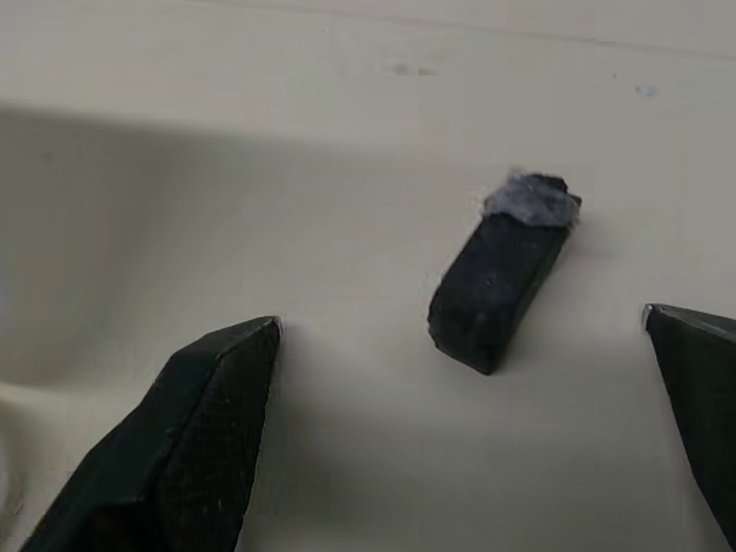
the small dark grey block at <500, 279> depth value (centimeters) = 9.2
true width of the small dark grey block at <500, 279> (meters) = 0.015
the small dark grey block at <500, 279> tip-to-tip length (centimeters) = 3.9
